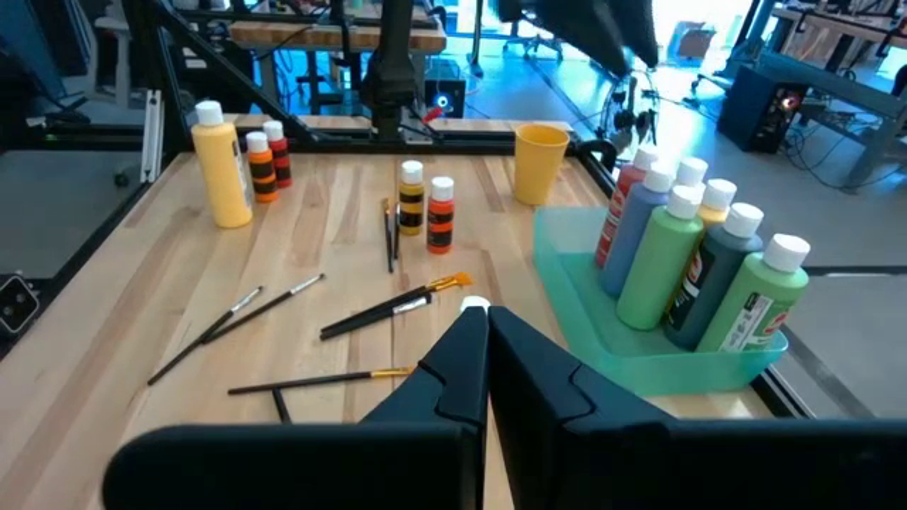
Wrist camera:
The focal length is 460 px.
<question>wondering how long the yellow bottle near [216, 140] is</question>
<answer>Somewhere around 6.4 inches.</answer>
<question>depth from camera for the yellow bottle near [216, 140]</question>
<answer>The depth is 21.6 inches.</answer>
